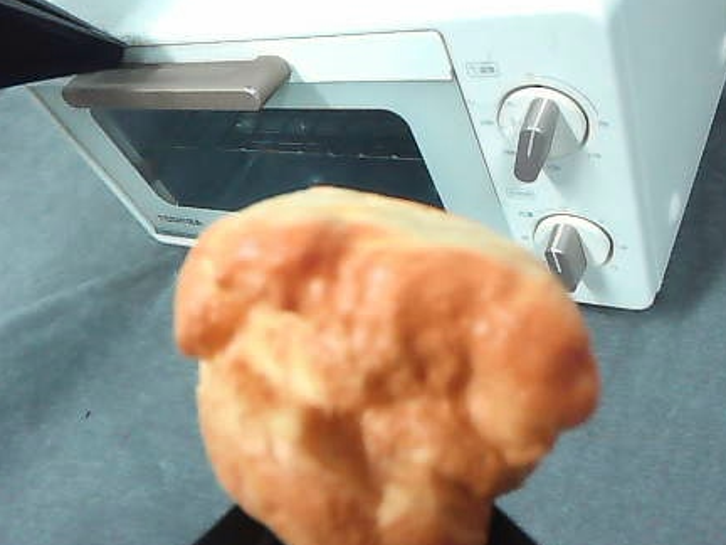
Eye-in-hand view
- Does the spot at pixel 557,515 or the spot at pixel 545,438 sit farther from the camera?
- the spot at pixel 557,515
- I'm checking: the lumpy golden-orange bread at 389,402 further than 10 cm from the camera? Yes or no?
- no
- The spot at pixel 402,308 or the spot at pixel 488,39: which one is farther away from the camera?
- the spot at pixel 488,39
